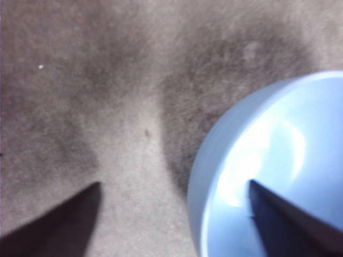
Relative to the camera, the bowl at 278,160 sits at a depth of 0.166m.
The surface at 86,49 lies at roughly 0.123m from the camera.
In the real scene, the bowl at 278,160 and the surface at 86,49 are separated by 0.138m, point to point.
